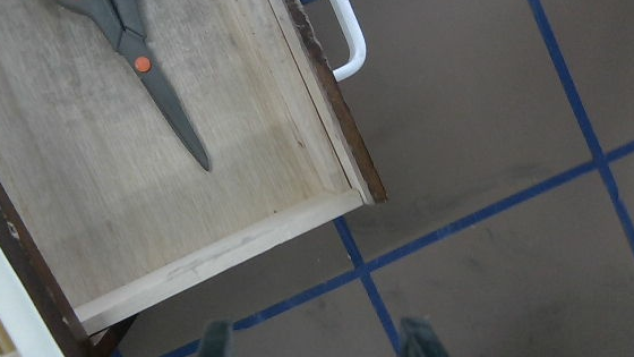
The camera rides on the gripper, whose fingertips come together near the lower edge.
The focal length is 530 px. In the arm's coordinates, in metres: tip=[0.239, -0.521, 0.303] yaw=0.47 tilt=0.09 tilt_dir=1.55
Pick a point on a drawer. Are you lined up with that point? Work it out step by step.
Drawer: at (109, 222)
Where the gripper would land: (278, 213)
Error right in the picture ~ -0.115 m
Error up in the picture ~ 0.014 m
Picture right, in the arm's axes = (cos(yaw), sin(yaw)) = (cos(0.47), sin(0.47)) = (0.892, 0.453)
Picture up, in the arm's axes = (-sin(yaw), cos(yaw)) = (-0.453, 0.892)
Move = error right * picture right + error up * picture up = -0.115 * (0.892, 0.453) + 0.014 * (-0.453, 0.892) = (-0.109, -0.040) m
Target = tip + move = (0.239, -0.521) + (-0.109, -0.040) = (0.130, -0.561) m
Length of the move = sqrt((-0.109)**2 + (-0.040)**2) = 0.116 m
Lined up (within 0.02 m)? 0.116 >= 0.02, so no
